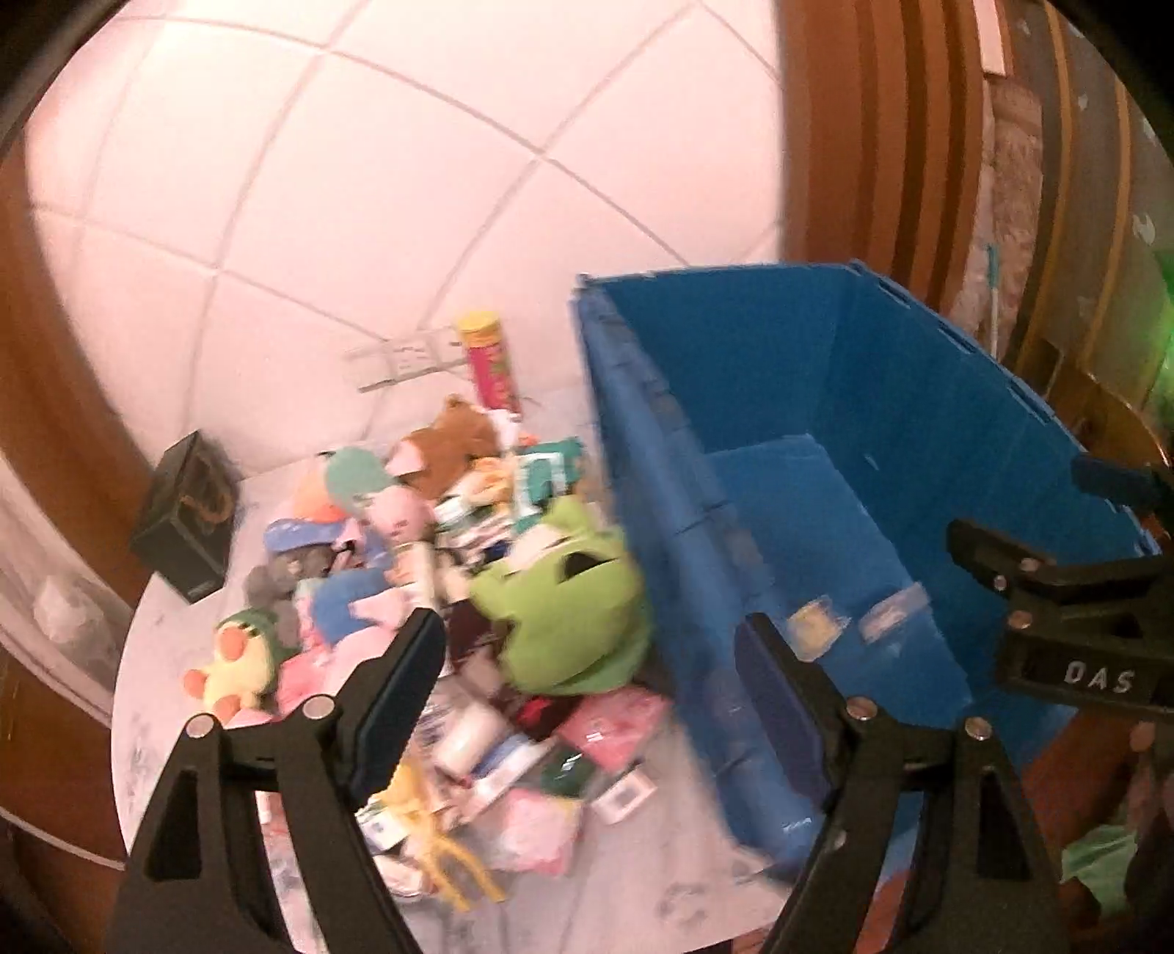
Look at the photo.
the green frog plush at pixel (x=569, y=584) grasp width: 11 cm.
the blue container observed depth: 68 cm.
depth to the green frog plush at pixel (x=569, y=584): 34 cm.
